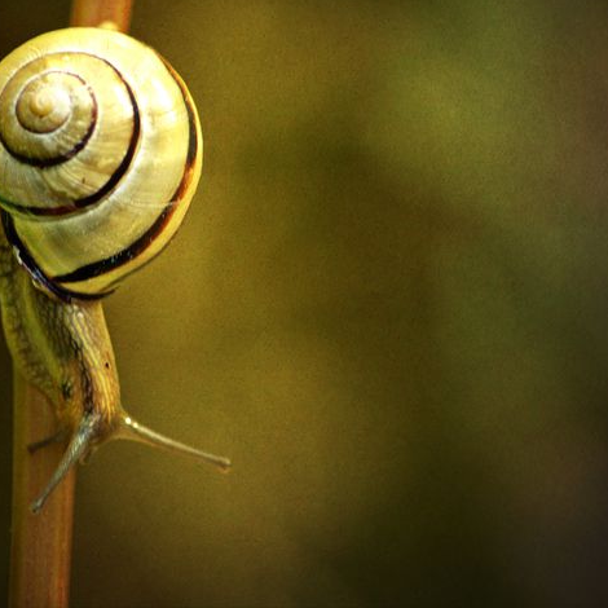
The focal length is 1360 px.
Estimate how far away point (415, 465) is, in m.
0.15
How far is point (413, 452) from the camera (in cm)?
15.3
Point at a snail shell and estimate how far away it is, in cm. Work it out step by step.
Location: (87, 155)
Edges: (74, 29), (97, 295)
Apparent size = √((97 - 74)² + (295 - 29)²) = 267 px
Real size ≈ 2.1 cm
Distance = focal length · real size / apparent size = 1360 · 2.1 / 267 = 10.7 cm
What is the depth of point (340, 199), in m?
0.15
